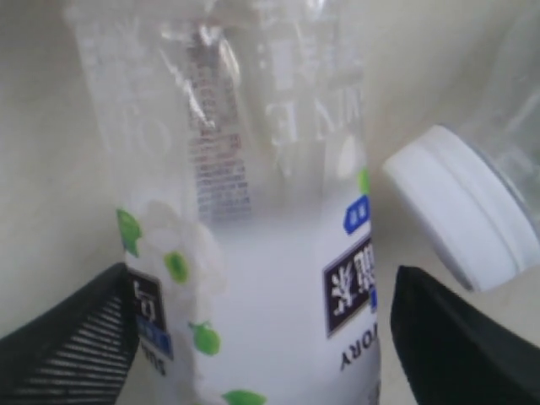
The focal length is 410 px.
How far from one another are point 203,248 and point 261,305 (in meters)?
0.016

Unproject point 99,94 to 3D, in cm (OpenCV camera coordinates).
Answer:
(-3.2, -1.7, 8.0)

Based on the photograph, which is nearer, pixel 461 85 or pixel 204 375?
pixel 204 375

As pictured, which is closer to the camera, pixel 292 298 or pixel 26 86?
pixel 292 298

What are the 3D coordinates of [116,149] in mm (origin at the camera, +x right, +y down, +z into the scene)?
(-30, -7, 82)

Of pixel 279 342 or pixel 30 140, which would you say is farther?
pixel 30 140

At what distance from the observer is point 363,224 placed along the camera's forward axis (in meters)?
0.095

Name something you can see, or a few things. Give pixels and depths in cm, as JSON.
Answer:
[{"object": "white cap", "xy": [460, 219], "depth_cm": 8.8}]

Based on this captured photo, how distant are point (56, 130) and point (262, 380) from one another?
4.13 inches

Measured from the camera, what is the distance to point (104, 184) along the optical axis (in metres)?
0.143

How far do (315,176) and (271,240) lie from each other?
1.5cm

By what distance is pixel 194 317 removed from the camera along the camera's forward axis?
8.4 centimetres

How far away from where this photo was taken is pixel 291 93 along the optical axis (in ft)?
0.248

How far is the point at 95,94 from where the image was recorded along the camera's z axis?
0.081m

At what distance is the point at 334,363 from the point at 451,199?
43mm

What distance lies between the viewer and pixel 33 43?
13.3 centimetres

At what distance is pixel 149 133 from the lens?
0.252ft

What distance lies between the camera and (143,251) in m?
0.088
